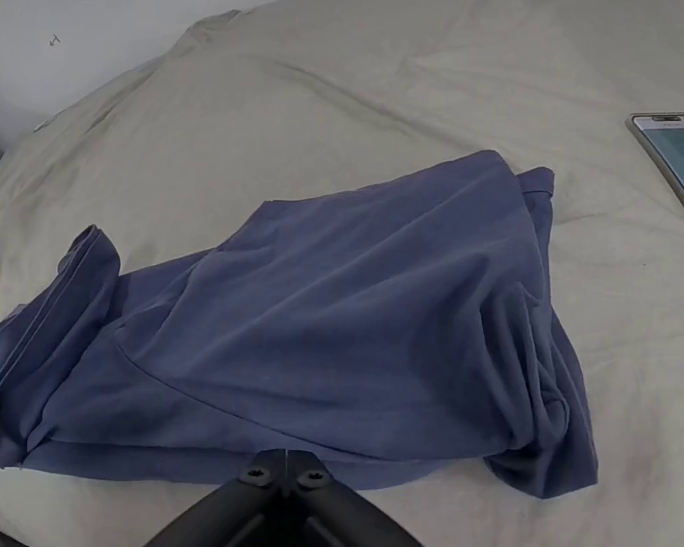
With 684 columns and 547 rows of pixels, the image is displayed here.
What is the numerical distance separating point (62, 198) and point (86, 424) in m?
0.419

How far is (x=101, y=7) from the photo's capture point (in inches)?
33.44

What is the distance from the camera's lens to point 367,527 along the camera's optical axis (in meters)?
0.067

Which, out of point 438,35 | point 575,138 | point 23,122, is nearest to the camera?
point 575,138

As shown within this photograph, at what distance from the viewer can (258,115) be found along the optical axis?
38.7 cm

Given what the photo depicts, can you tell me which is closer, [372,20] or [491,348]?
[491,348]

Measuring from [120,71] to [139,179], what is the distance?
1019 mm

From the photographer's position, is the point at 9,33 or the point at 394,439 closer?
the point at 394,439

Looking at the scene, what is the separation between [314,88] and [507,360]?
0.363 metres

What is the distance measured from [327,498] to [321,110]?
348mm

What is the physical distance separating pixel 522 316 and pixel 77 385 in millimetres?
223

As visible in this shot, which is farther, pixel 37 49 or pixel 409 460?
pixel 37 49

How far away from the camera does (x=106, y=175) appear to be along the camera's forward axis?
42.4cm

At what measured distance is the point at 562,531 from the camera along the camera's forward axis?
11.5 cm

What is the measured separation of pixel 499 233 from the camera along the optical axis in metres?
0.170

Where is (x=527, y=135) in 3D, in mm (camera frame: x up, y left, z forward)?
(101, -140, 252)

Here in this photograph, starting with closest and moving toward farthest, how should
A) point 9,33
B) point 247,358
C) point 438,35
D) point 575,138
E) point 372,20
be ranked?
point 247,358 < point 575,138 < point 438,35 < point 372,20 < point 9,33

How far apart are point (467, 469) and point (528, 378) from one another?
0.053m

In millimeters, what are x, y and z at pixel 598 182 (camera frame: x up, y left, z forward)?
(59, -168, 210)

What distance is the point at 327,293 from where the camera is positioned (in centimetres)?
16.4

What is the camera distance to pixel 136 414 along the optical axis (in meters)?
0.158

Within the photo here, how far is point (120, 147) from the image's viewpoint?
47.0 cm

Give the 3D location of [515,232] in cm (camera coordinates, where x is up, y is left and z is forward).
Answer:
(1.9, -8.1, 16.8)
